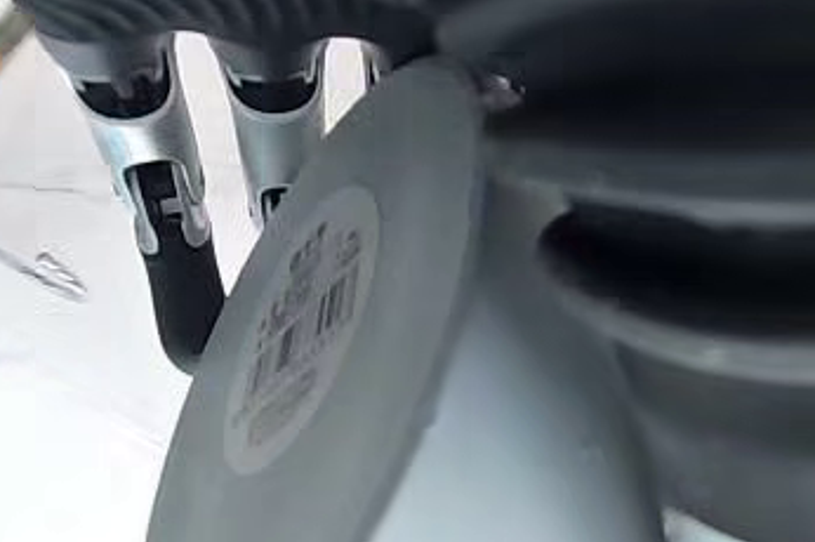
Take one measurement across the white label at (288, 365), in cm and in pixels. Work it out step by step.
Physical span ≈ 4.2 cm
Edges: (246, 472), (359, 188)
Span in the image = √((359 − 246)² + (472 − 188)²) = 306 px
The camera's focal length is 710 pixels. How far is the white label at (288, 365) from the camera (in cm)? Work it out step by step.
Depth = focal length × physical span ÷ span in the image = 710 × 4.2 ÷ 306 = 9.7 cm
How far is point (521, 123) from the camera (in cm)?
6.1
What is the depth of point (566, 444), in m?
0.07
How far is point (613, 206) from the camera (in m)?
0.06
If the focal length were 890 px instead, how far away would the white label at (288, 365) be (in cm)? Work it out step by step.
Depth = focal length × physical span ÷ span in the image = 890 × 4.2 ÷ 306 = 12.2 cm
